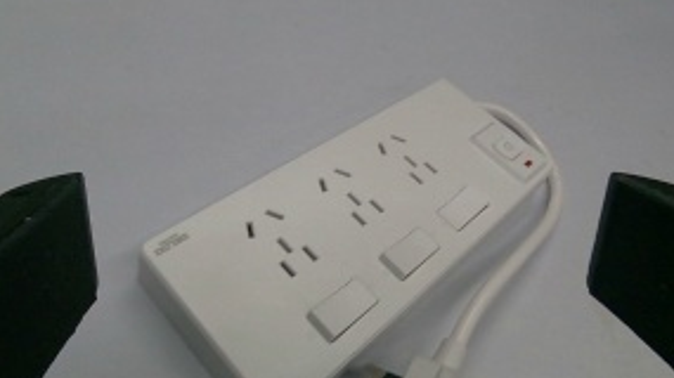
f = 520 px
* **estimated width of the power strip:** 0.085 m
* **the power strip depth from viewpoint:** 0.213 m
